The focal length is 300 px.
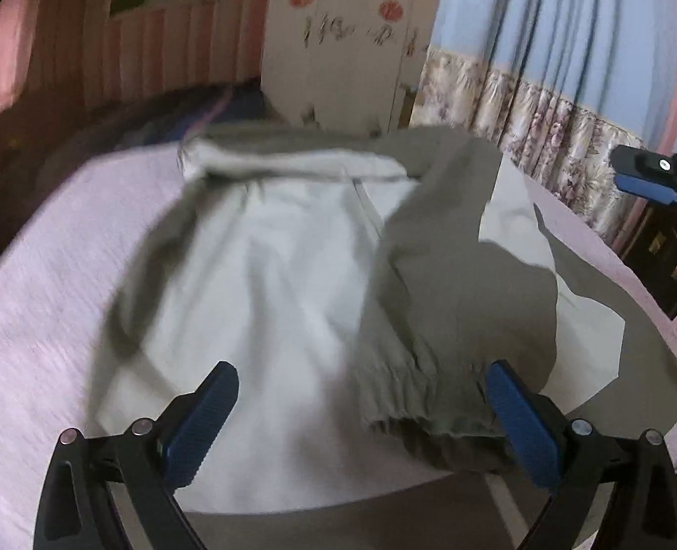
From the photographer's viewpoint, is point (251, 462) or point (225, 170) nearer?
point (251, 462)

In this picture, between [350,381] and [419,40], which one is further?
[419,40]

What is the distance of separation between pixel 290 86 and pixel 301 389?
2672 mm

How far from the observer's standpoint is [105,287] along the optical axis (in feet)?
0.77

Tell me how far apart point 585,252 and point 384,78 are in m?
2.55

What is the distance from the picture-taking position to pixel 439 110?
0.61 metres

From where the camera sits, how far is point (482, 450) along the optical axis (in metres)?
0.14

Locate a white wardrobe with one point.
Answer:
(340, 48)

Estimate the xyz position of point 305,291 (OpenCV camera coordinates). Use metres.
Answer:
(-0.025, 0.013, 0.230)

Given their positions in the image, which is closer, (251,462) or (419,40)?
(251,462)

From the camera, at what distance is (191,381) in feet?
0.58

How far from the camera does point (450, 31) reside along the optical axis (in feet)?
1.57

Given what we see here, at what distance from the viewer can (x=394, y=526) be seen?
0.11 meters

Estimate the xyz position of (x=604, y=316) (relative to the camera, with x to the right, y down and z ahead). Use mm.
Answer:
(292, 44, 236)

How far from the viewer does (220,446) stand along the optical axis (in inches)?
5.96

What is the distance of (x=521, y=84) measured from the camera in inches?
21.69

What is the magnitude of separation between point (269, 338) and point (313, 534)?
5.06 inches

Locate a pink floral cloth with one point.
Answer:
[45, 279]

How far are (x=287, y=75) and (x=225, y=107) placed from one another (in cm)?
91.5
